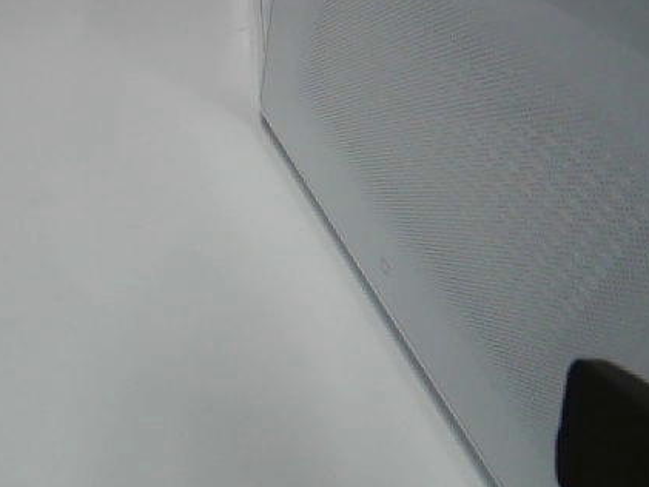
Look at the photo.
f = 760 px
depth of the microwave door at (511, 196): 33.1 centimeters.
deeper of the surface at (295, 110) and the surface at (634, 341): The surface at (295, 110).
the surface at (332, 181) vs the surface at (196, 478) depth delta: 10.6 centimeters.
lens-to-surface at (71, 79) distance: 57.1 centimeters.
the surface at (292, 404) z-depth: 40.9 centimeters.
